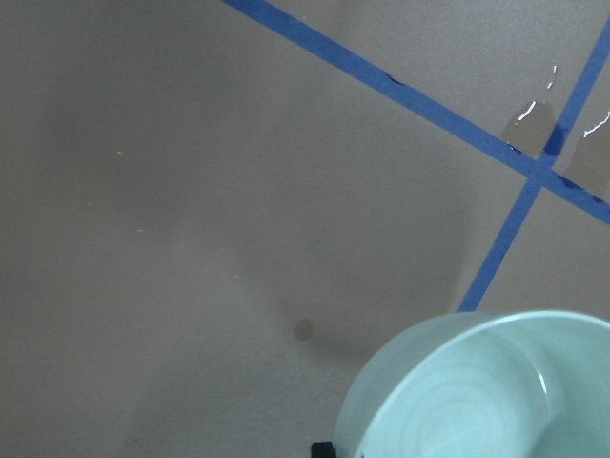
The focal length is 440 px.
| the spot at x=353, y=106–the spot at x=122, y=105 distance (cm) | 10.8 |
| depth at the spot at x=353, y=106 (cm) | 21.7 |
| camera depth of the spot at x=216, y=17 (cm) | 20.2 |
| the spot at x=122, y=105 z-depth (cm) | 20.2 |
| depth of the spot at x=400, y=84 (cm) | 21.9 |
